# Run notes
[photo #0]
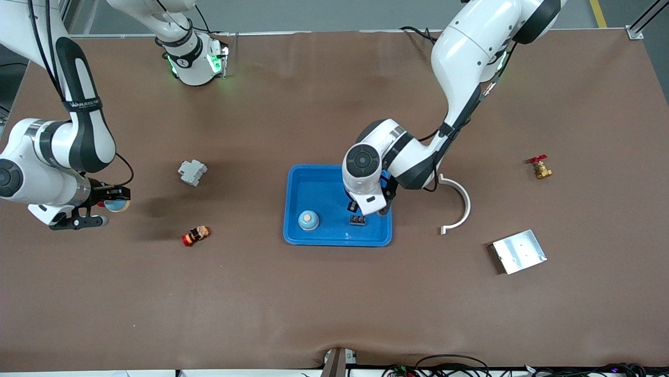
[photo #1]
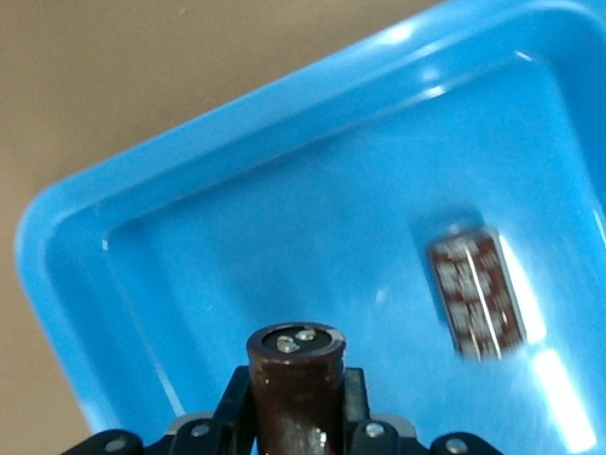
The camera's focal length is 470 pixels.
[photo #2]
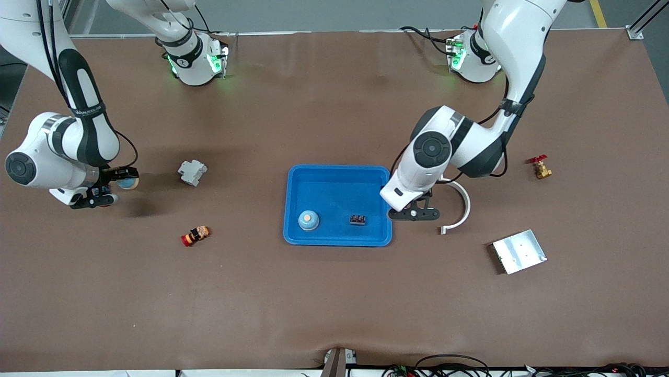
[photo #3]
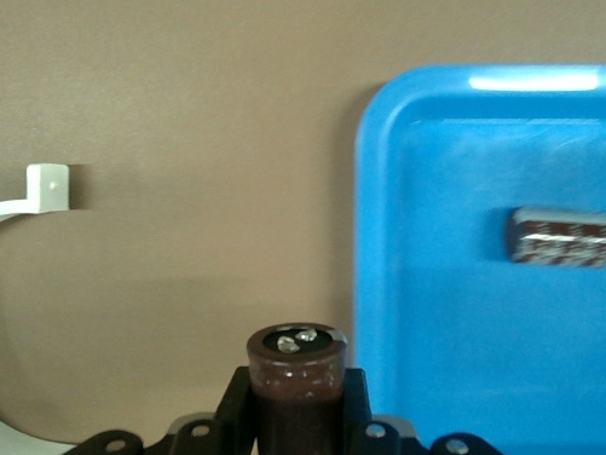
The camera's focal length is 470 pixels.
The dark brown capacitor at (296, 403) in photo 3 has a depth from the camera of 129 millimeters.
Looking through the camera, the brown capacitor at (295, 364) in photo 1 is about 125 millimeters away.
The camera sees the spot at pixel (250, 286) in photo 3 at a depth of 270 millimeters.
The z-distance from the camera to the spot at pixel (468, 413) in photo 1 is 211 millimeters.
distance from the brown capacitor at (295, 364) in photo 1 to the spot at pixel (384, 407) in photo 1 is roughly 113 millimeters
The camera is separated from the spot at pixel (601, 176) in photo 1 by 178 millimeters.
